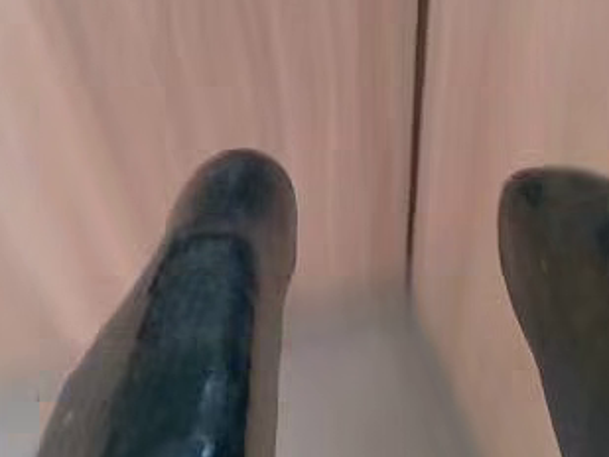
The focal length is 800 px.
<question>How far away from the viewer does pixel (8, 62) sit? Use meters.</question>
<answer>Close to 0.526 m.</answer>
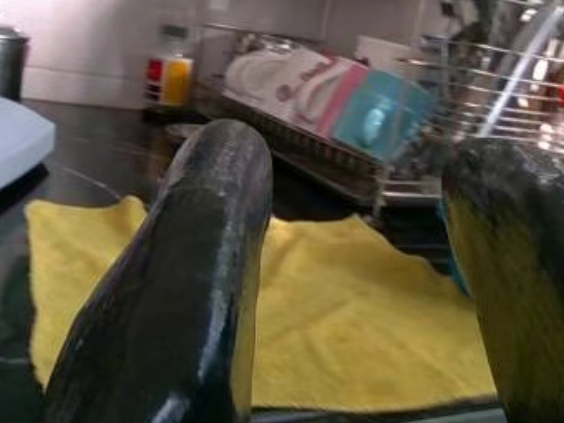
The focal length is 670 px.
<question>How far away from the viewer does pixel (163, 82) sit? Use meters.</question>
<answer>Close to 0.920 m.</answer>
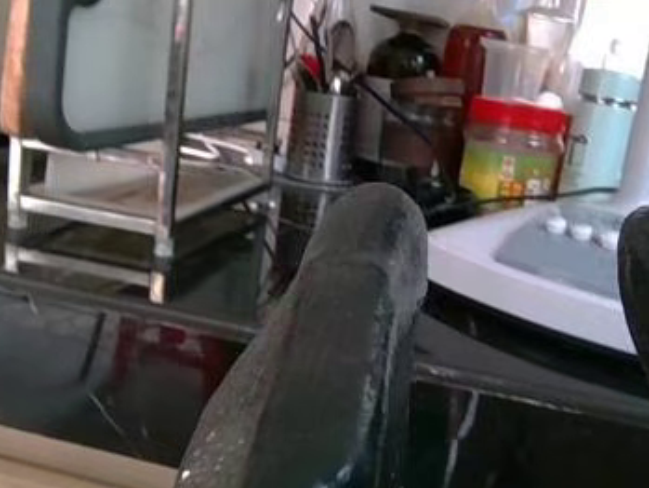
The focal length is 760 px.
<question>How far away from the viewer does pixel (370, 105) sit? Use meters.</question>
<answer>Close to 0.804 m.</answer>
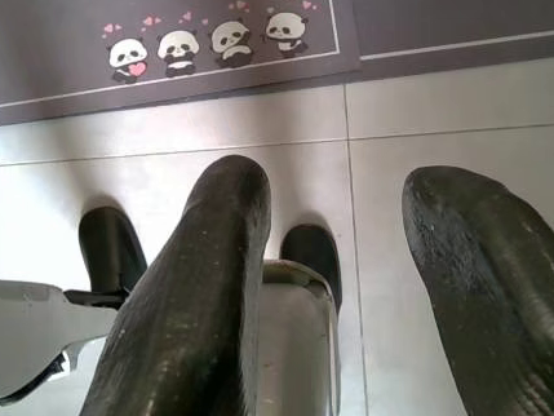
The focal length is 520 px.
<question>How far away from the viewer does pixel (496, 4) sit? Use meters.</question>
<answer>Close to 0.576 m.</answer>
